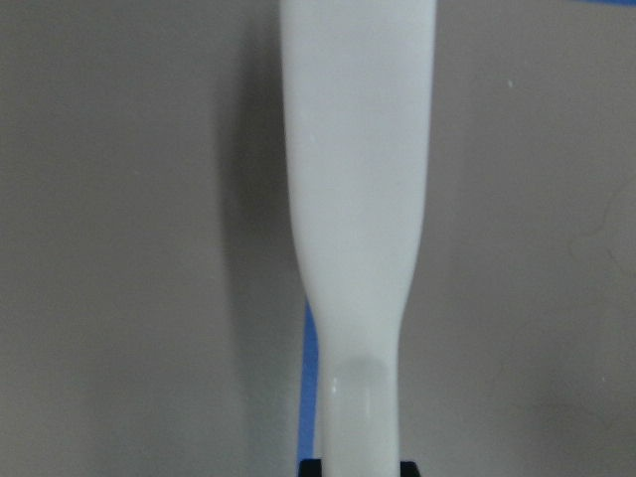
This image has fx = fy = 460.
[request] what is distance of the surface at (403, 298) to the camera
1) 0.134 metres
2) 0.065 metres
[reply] 1
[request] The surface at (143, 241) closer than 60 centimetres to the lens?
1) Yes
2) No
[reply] 1
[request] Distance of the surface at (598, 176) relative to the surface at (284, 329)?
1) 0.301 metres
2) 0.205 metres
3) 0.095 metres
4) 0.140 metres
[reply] 2
